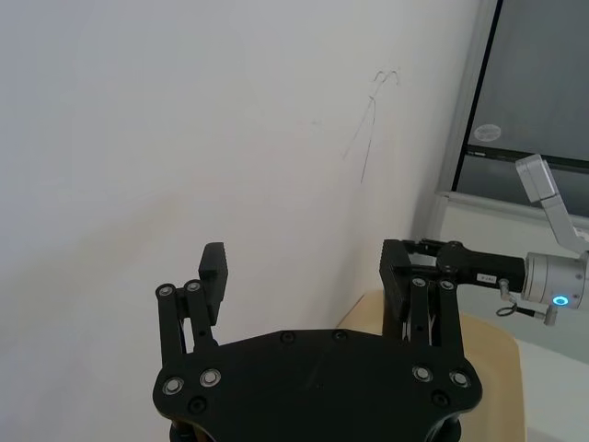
Question: Could you estimate how far pixel column 498, row 397 is from the camera? Measure in cm.
Answer: 51.2

Question: Could you estimate how far pixel column 560, row 148 is from the camera? Measure in cm.
Answer: 100.8

Question: Could you estimate how far pixel column 151, row 387 is from the camera? Measure in cm.
Answer: 23.4

Question: Could you estimate how far pixel column 423, row 392 is from the camera? Measure in cm.
Answer: 10.7

Question: Could you estimate how far pixel column 141, row 34 is from the camera? Measure in cm.
Answer: 18.1

Question: Could you estimate how far pixel column 383, row 134 is from the camera? Measure in cm.
Answer: 54.6

